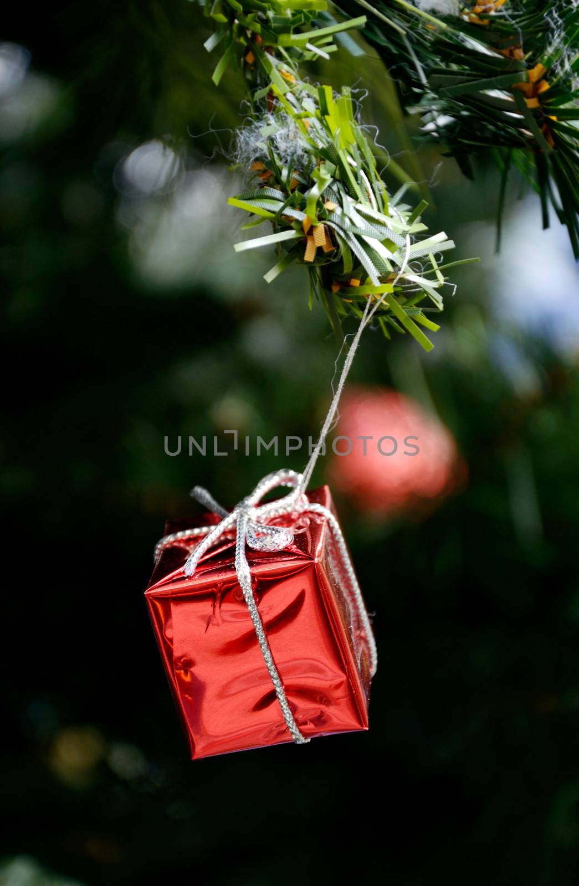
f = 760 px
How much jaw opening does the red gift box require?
It measures about 1.1 inches.
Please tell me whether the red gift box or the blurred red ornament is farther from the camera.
The blurred red ornament is deeper.
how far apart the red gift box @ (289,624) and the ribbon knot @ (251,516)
Around 0.6 inches.
